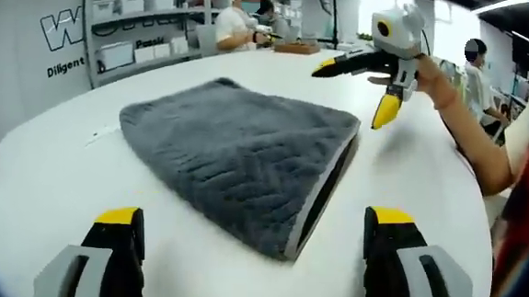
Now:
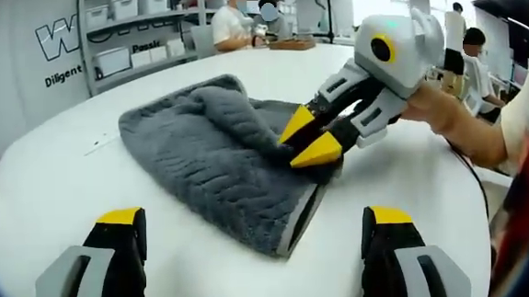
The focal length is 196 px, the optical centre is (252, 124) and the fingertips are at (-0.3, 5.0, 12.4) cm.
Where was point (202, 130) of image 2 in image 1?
[207, 124]
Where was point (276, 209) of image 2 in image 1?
[284, 209]
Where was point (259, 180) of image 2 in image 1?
[267, 177]
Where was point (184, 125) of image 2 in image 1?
[188, 119]
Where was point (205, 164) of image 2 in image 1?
[210, 158]
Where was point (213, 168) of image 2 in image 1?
[219, 163]
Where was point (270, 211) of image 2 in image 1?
[278, 211]
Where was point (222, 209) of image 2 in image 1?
[227, 207]
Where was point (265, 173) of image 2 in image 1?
[273, 169]
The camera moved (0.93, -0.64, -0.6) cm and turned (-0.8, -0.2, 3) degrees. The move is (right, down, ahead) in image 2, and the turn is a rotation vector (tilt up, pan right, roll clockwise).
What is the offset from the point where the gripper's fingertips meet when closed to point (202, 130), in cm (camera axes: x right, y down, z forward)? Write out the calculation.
Match in image 1: (207, 124)
Lens distortion: small
Without the rotation = (207, 124) rotated by (0.8, 0.2, -3) degrees = (208, 124)
Shift in x = 208 − 202 = 6 px, too small to triangulate
Estimated depth ≈ 27.2 cm
Right of the camera ≈ -7.1 cm
Down from the camera ≈ 0.8 cm
Offset = (right, down, depth) − fingertips = (-7.1, 0.8, 27.2) − (-0.3, 5.0, 12.4) = (-6.8, -4.2, 14.8) cm
Between the fingers? no
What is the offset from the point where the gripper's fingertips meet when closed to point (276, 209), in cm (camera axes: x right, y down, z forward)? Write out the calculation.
Match in image 1: (284, 209)
Lens distortion: small
Without the rotation = (284, 209) rotated by (0.8, 0.2, -3) degrees = (289, 204)
Shift in x = 289 − 276 = 13 px
Pixels from centre = 289 − 252 = 37 px
Depth = (focal length × move right − pixels from centre × move ahead) ÷ shift = (196 × 0.93 − 37 × (-0.6)) ÷ 13 = (182.28 − (-22.2)) ÷ 13 = 204.48 ÷ 13 = 15.7 cm
Right of the camera ≈ 2.1 cm
Down from the camera ≈ 7.3 cm
Offset = (right, down, depth) − fingertips = (2.1, 7.3, 15.7) − (-0.3, 5.0, 12.4) = (2.4, 2.3, 3.3) cm
Between the fingers? no
